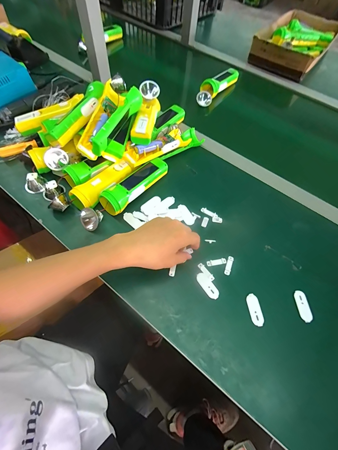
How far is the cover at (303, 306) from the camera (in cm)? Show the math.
Opposite edges: (297, 290), (309, 323)
Actual size ≈ 5.9 cm
Apparent size = √((309 - 297)² + (323 - 290)²) = 35 px
Focal length ≈ 220 px
Distance from the camera = focal length × actual size / apparent size = 220 × 5.9 / 35 = 37.1 cm
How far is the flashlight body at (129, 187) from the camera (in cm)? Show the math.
Opposite edges: (103, 207), (167, 165)
Actual size ≈ 16.0 cm
Apparent size = √((167 - 103)² + (207 - 165)²) = 77 px
Distance from the camera = focal length × actual size / apparent size = 220 × 16.0 / 77 = 45.7 cm
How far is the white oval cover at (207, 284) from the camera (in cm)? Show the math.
Opposite edges: (198, 273), (217, 299)
Actual size ≈ 5.5 cm
Apparent size = √((217 - 198)² + (299 - 273)²) = 32 px
Distance from the camera = focal length × actual size / apparent size = 220 × 5.5 / 32 = 37.8 cm
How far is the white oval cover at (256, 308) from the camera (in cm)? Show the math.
Opposite edges: (250, 293), (259, 327)
Actual size ≈ 5.8 cm
Apparent size = √((259 - 250)² + (327 - 293)²) = 35 px
Distance from the camera = focal length × actual size / apparent size = 220 × 5.8 / 35 = 36.5 cm
